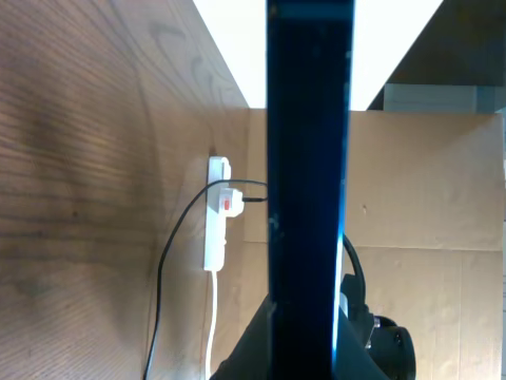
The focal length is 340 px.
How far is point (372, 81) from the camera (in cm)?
82.0
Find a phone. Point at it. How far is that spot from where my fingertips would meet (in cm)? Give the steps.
Where the fingertips would meet: pixel (299, 311), depth ≈ 9.5 cm
Phone: pixel (309, 158), depth ≈ 5.2 cm
Ahead = object depth - fingertip depth = 5.2 - 9.5 = -4.3 cm
Right of the fingertips ≈ 0.2 cm
Down from the fingertips ≈ -3.8 cm
Distance = √(ahead² + right² + down²) = √((-4.3)² + 0.2² + (-3.8)²) = 5.7 cm
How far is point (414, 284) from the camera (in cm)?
100.4
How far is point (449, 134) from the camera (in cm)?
100.3
